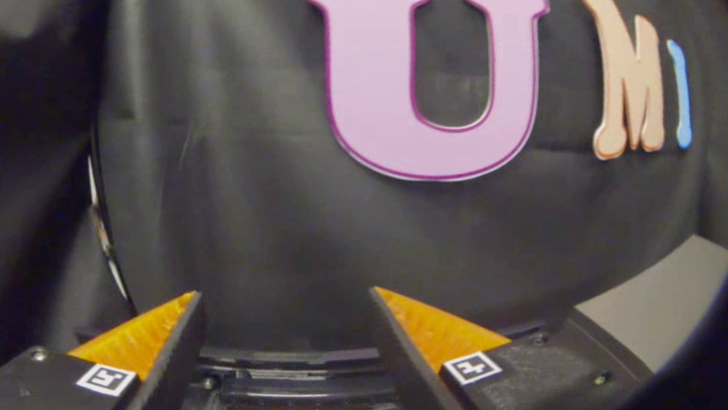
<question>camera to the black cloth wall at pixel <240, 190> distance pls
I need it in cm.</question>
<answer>The camera is 37.0 cm from the black cloth wall at pixel <240, 190>.</answer>
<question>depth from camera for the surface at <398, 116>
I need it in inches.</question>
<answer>The depth is 14.6 in.</answer>
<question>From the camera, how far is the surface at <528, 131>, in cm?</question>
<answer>Close to 38.5 cm.</answer>
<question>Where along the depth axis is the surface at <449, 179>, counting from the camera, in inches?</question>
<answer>15.8 in or so.</answer>
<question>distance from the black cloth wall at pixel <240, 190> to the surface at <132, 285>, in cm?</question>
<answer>That's roughly 20.0 cm.</answer>
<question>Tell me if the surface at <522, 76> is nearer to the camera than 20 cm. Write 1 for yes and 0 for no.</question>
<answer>0</answer>
